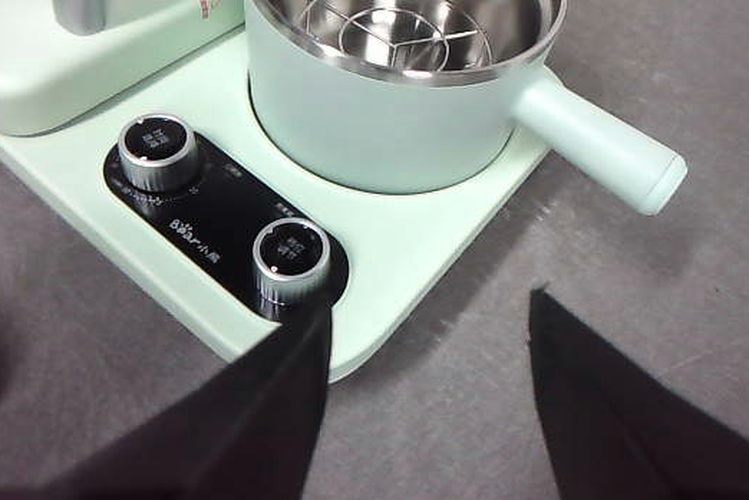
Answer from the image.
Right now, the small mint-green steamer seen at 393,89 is 16.1 centimeters from the gripper tips.
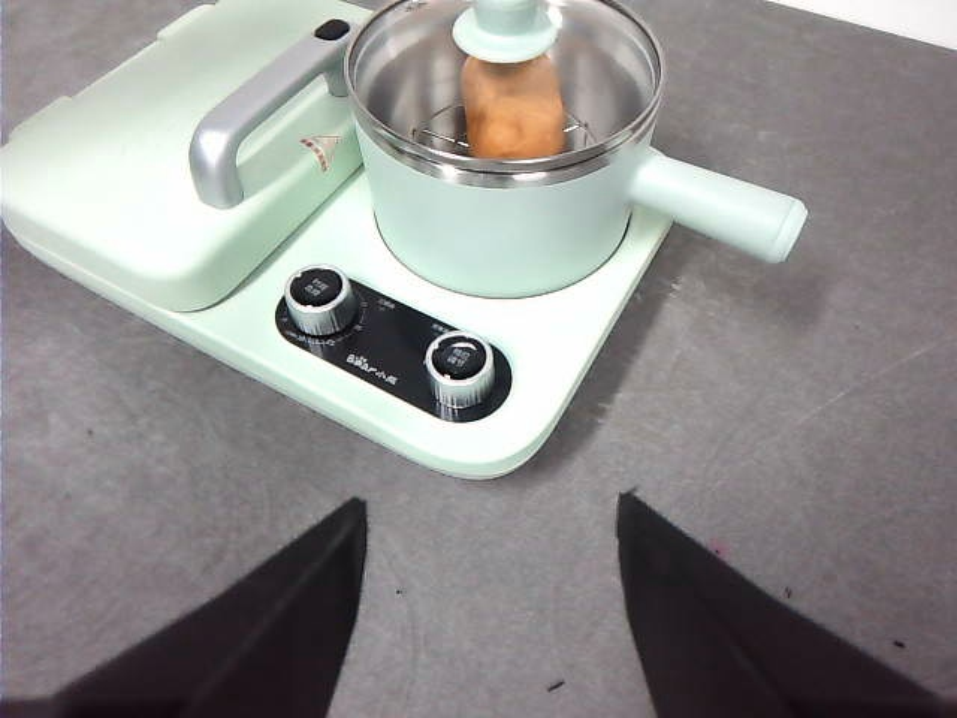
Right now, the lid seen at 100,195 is 34.1 centimeters from the gripper tips.
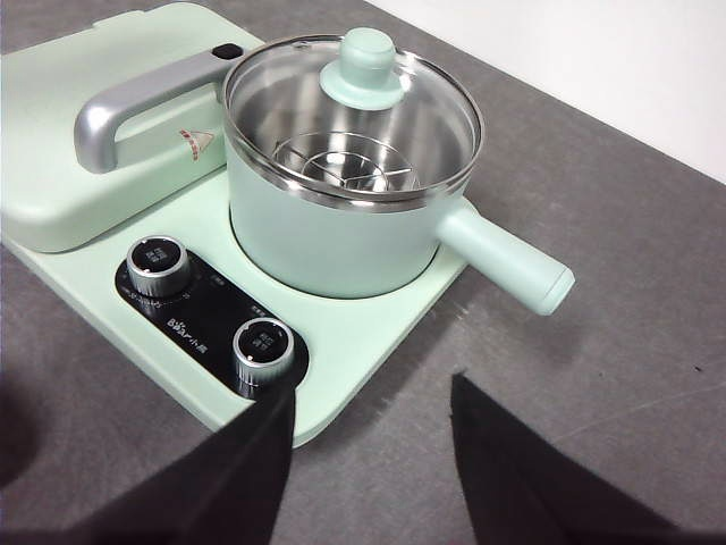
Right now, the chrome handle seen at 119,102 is 26.9 centimeters from the gripper tips.
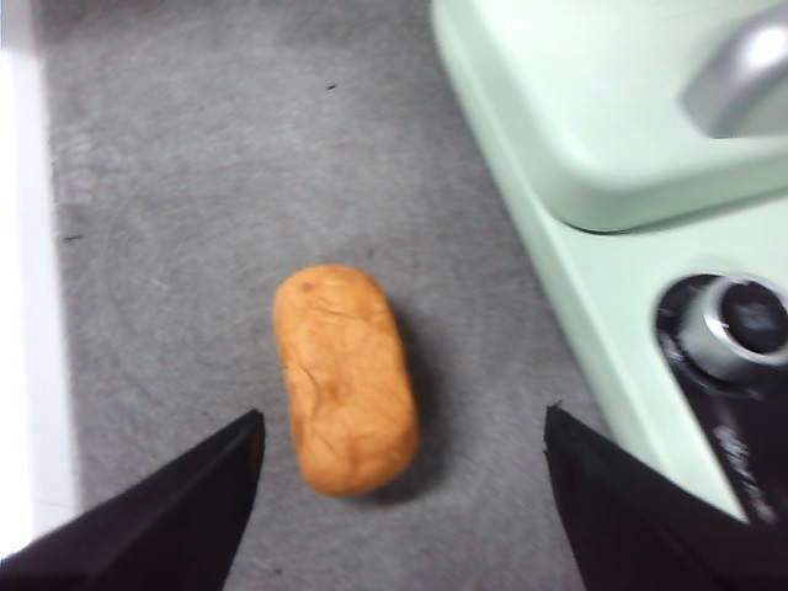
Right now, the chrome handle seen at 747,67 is 16.2 centimeters from the gripper tips.
